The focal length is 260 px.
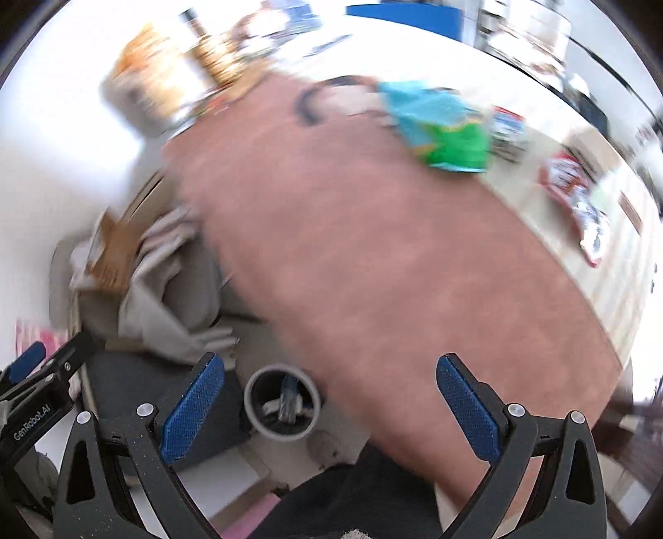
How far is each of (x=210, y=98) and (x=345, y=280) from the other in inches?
20.59

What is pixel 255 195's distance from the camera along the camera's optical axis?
13.02 inches

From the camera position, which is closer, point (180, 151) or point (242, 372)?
point (180, 151)

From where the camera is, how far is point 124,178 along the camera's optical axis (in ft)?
1.928

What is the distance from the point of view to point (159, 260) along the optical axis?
58.8cm

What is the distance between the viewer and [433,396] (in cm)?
22.5

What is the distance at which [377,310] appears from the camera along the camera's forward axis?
0.258 meters

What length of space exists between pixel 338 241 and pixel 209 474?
896mm

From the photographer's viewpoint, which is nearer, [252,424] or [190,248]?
[190,248]

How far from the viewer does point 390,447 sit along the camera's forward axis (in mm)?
230

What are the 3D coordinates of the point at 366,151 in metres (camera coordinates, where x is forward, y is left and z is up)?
(0.309, -0.050, 0.174)

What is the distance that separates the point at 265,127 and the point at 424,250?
32.7cm

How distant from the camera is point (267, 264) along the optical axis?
11.81 inches

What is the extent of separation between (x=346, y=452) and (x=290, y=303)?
811 millimetres

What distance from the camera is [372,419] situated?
0.777 ft

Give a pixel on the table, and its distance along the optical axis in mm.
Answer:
[373, 256], 272 mm

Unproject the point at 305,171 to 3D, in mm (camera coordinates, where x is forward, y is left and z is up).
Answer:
(321, 32, 149)

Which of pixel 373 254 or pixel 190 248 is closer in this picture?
pixel 373 254
